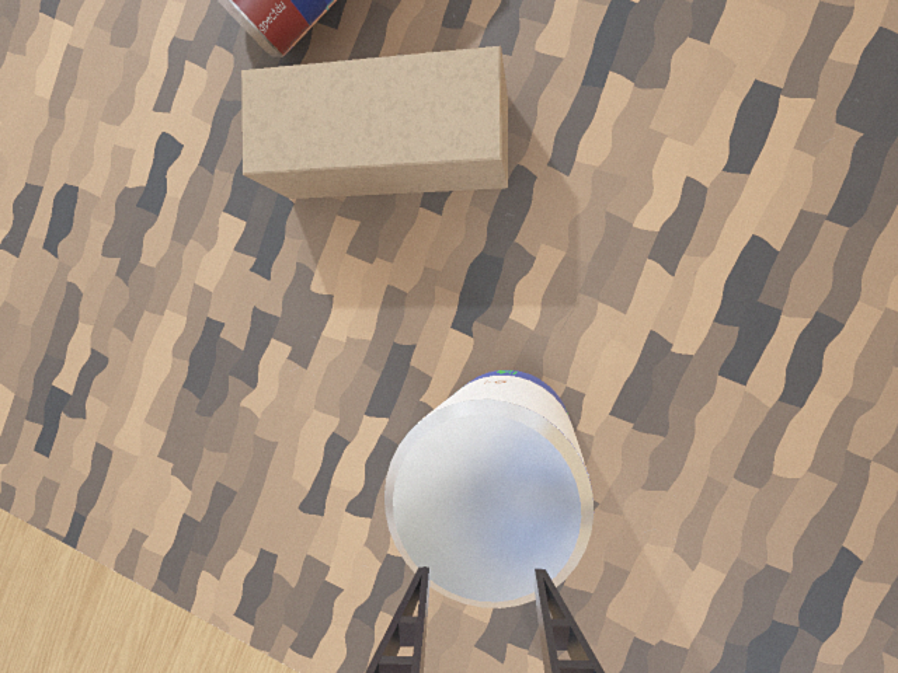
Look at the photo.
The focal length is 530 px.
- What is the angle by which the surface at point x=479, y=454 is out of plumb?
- 90°.
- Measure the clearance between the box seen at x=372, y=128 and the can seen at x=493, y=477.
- 0.10 m.
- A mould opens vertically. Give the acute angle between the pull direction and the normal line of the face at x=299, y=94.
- 0°.
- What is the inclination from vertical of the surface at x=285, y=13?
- 13°.
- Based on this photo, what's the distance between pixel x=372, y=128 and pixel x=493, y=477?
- 0.17 m.
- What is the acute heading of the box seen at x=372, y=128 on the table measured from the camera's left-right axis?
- 0°.
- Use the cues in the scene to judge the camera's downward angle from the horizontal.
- 80°.
